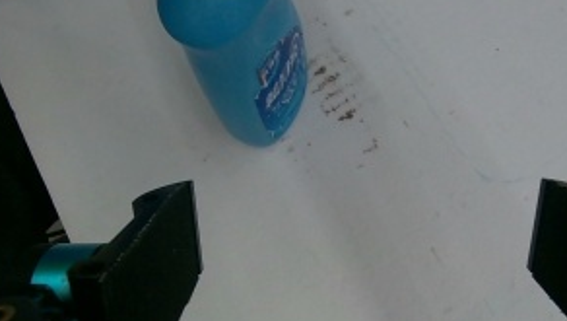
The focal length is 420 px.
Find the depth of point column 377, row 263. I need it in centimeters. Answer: 31.3
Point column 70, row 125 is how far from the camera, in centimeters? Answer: 36.8
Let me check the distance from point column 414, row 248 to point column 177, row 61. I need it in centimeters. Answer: 25.0
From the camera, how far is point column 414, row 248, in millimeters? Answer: 313
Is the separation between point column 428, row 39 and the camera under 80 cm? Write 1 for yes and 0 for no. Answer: 1
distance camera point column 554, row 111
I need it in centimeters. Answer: 33.0
